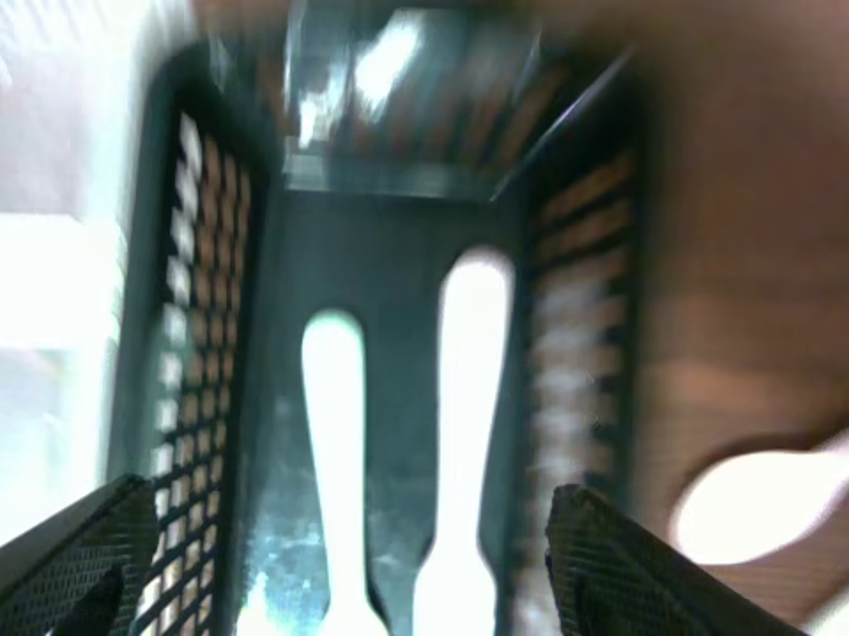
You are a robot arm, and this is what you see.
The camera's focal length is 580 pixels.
Along the gripper's pointing direction, the white plastic spoon located at (764, 495) lies ahead of the fingertips by 0.09 meters.
To be in line with the white plastic spoon located at (764, 495), the fingertips should slide 0.16 meters to the right.
